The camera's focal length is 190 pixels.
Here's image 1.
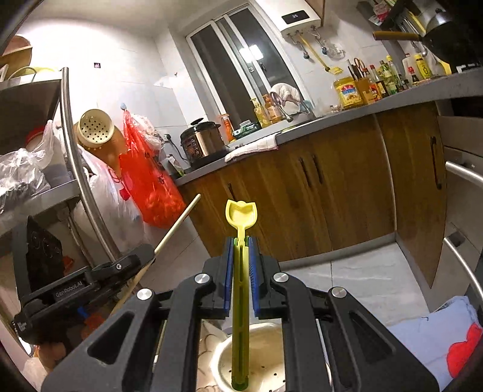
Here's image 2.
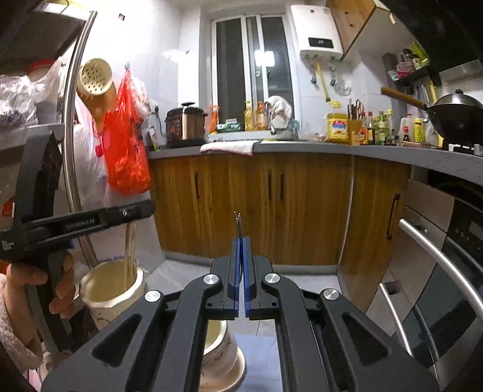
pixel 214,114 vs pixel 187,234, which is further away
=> That's pixel 214,114.
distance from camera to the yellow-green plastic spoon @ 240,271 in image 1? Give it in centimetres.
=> About 10.4 centimetres from the camera.
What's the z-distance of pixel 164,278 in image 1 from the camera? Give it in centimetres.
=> Roughly 87.7 centimetres from the viewpoint.
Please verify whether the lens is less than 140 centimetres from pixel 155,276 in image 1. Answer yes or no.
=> yes
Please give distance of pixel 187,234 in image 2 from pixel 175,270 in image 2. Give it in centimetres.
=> ~28.8 centimetres
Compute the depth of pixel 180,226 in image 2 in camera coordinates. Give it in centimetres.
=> 114.4 centimetres, roughly.
